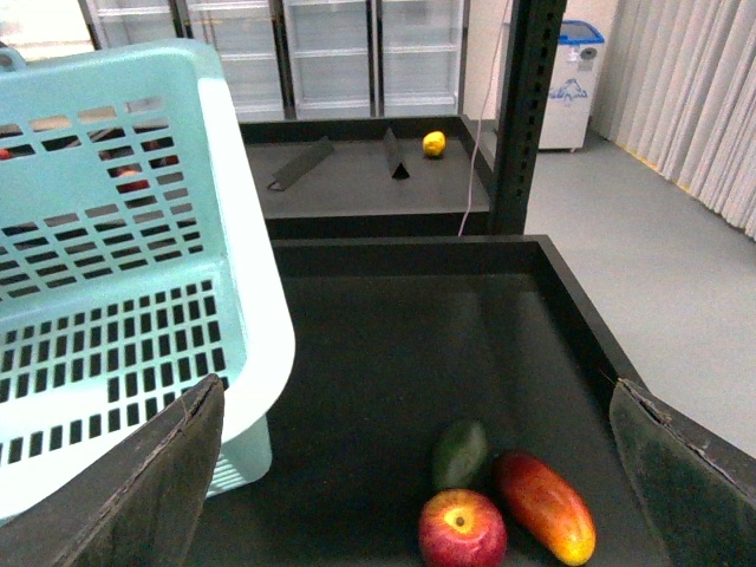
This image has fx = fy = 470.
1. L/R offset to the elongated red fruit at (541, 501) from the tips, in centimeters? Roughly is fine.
Something like 15cm right.
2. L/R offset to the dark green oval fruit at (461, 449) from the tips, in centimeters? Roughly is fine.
Something like 8cm right.
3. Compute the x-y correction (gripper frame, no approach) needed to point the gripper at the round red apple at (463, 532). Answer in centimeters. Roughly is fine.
The gripper should go 7cm right and 32cm down.
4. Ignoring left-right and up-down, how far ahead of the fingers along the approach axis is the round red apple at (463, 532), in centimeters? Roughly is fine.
The round red apple at (463, 532) is 17cm ahead.
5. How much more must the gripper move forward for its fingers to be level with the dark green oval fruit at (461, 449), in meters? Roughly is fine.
That'd be 0.28m.
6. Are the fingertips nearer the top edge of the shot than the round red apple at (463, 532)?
Yes.
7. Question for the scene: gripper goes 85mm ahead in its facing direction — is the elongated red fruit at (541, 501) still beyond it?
Yes.
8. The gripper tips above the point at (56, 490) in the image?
Yes.
